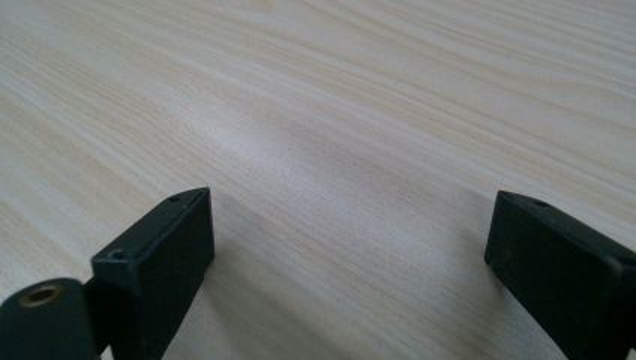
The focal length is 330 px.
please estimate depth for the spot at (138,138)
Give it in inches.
5 inches

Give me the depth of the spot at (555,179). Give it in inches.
5 inches

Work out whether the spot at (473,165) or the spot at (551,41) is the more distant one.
The spot at (551,41)

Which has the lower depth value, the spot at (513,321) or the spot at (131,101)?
The spot at (513,321)

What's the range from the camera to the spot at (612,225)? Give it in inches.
4 inches

